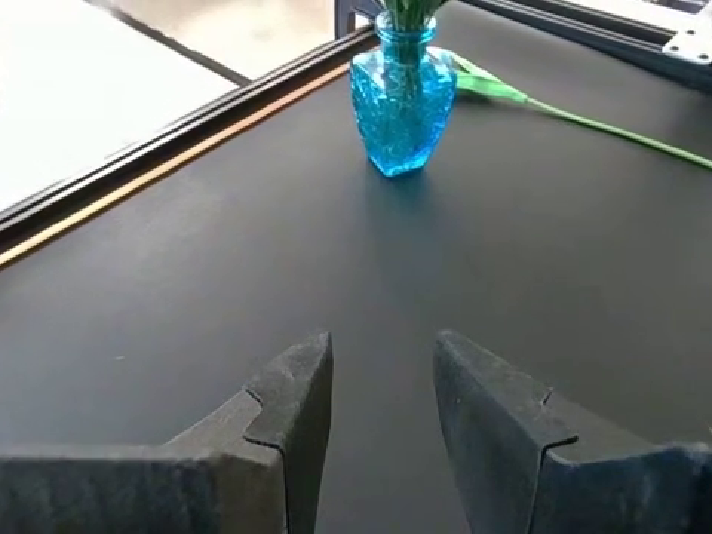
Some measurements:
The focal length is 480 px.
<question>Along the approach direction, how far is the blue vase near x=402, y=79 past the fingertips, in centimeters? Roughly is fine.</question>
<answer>30 centimeters.</answer>
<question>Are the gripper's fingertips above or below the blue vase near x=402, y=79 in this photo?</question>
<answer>Below.</answer>
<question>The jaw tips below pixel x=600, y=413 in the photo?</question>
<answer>Nope.</answer>
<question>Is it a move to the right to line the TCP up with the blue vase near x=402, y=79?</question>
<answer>Yep.</answer>
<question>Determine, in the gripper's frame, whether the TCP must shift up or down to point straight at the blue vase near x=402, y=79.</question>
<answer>Up.</answer>
